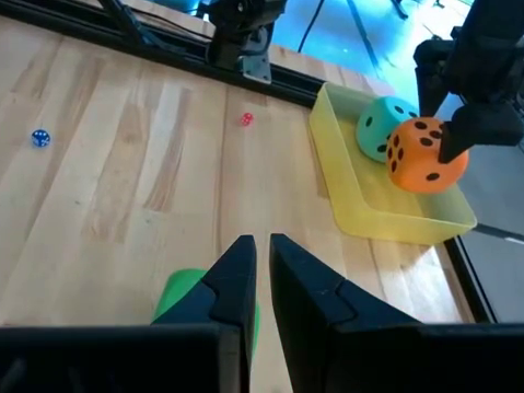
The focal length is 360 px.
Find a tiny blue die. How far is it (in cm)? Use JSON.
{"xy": [38, 137], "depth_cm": 39.5}
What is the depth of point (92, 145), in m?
0.426
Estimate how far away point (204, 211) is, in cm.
42.0
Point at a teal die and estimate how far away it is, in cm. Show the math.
Pixel: (388, 112)
Opposite edges: (363, 152), (400, 98)
Apparent size = sqrt((400 - 363)**2 + (152 - 98)**2) = 65 px
Real size ~ 10.1 cm
Distance from the camera = focal length * real size / apparent size = 360 * 10.1 / 65 = 55.9 cm
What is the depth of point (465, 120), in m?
0.374
